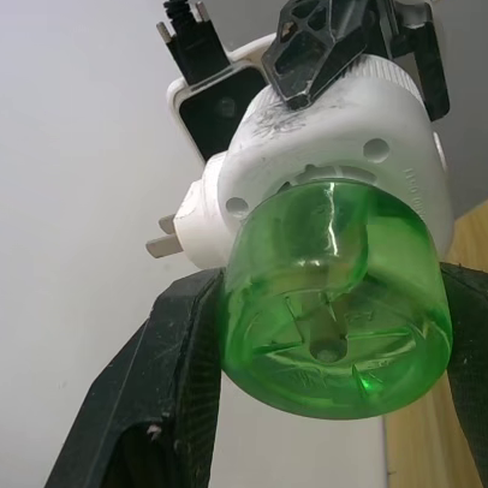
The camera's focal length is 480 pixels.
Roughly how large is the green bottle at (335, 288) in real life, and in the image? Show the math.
Actual size ≈ 4.6 cm
Endpoints: (335, 180), (335, 417)
Size in the image = 417 - 180 = 237 px
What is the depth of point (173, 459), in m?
0.061
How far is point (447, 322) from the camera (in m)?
0.081
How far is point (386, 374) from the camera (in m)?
0.088
